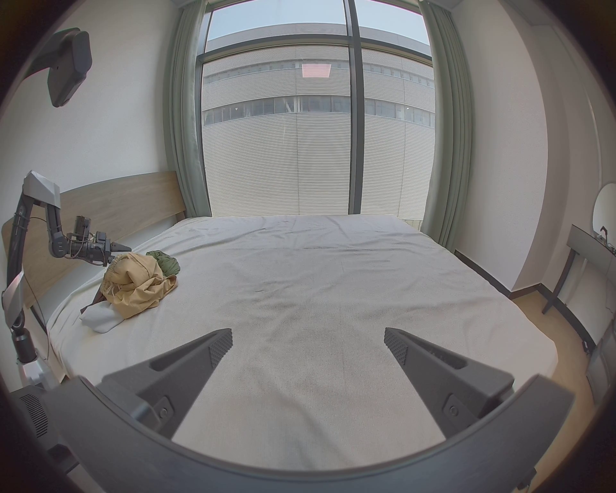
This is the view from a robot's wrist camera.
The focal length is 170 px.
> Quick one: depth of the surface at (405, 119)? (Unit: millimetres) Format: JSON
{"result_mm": 1096}
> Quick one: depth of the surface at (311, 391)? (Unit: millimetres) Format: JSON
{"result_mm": 238}
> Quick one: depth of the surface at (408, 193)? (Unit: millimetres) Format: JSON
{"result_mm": 1353}
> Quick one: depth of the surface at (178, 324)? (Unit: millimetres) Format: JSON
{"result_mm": 365}
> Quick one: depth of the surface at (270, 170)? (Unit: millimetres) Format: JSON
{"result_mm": 1397}
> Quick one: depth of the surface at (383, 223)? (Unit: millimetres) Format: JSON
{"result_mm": 1148}
